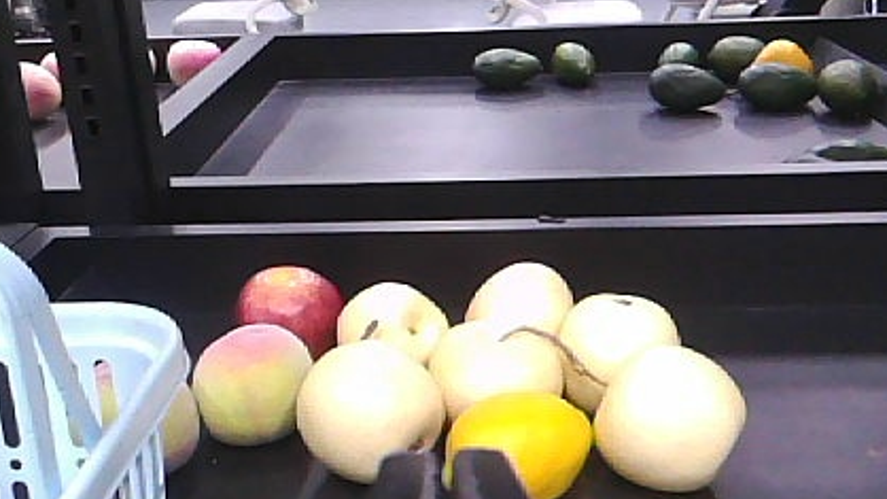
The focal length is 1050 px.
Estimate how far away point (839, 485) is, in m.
0.592
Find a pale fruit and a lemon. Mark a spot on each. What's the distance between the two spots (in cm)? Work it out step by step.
Pale fruit: pixel (675, 410), depth ~ 56.5 cm
Lemon: pixel (542, 432), depth ~ 56.8 cm
Gap across the image ~ 7.3 cm
Depth gap = 56.8 - 56.5 = 0.3 cm
Total distance = sqrt(gap across the image**2 + depth gap**2) = sqrt(7.3**2 + 0.3**2) = 7.3 cm
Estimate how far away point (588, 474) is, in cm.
61.2
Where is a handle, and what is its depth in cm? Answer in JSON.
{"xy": [20, 298], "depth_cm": 33.3}
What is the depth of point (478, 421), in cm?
57.5
